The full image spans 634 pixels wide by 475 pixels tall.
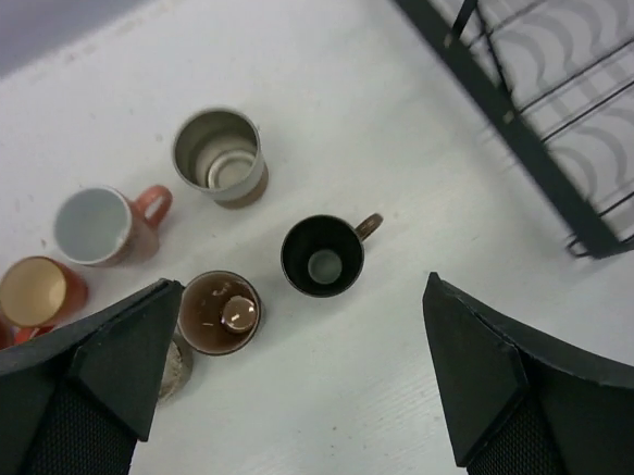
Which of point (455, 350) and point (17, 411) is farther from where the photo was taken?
point (455, 350)

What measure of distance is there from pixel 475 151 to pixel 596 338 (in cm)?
21.2

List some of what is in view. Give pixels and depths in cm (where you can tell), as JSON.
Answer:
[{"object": "dark mug", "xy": [322, 255], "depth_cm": 41.5}, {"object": "black wire dish rack", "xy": [532, 117]}, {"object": "brown cup", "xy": [221, 311], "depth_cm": 40.5}]

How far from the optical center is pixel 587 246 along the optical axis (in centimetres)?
37.3

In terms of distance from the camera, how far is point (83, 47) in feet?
1.574

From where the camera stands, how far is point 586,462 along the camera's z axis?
0.214 ft

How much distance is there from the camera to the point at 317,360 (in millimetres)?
400

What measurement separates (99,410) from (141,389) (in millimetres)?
21

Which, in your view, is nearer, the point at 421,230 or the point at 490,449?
the point at 490,449

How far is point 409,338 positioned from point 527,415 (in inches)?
12.86

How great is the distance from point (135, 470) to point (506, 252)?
1.336 ft

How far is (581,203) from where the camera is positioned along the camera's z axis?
0.351 m

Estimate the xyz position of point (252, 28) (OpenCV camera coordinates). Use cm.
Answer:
(-7.2, -23.3, 47.2)

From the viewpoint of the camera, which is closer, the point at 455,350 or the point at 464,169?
the point at 455,350

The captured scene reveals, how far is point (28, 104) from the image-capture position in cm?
46.9

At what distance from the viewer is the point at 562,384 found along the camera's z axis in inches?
2.78

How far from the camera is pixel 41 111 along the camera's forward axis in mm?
467

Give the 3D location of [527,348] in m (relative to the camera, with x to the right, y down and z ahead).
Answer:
(0.043, 0.023, 0.085)
